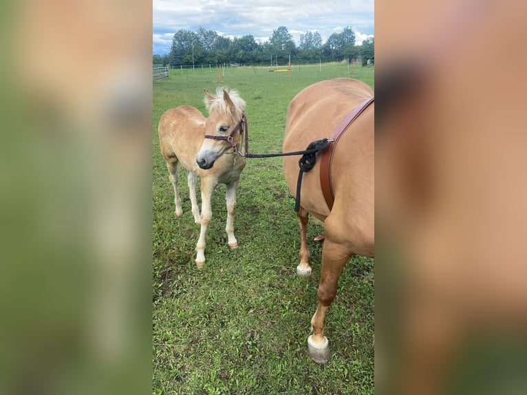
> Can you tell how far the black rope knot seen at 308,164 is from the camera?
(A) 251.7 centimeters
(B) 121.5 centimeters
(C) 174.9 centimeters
(C) 174.9 centimeters
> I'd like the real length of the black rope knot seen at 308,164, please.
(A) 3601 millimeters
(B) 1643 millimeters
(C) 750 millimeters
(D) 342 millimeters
(D) 342 millimeters
